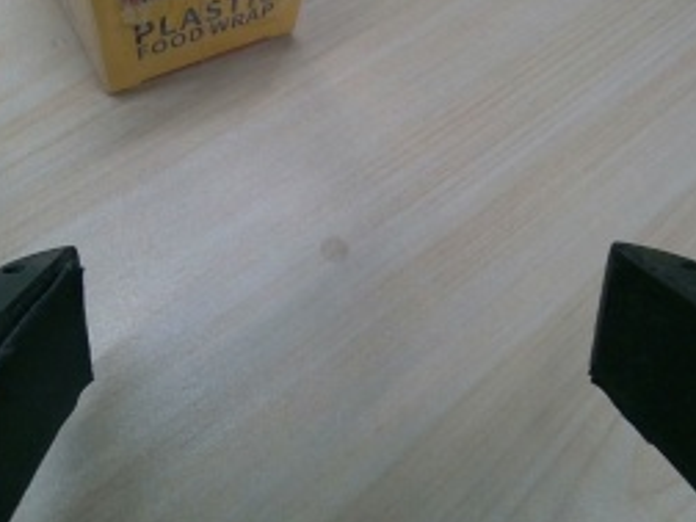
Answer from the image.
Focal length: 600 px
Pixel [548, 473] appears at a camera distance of 133 millimetres.
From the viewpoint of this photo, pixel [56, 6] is 141 millimetres away.
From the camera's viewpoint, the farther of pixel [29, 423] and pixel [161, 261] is pixel [161, 261].
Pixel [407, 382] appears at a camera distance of 132 millimetres.
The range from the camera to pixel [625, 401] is 93 millimetres.
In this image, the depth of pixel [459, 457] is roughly 129 millimetres.
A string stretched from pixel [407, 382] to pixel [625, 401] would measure 48 millimetres.
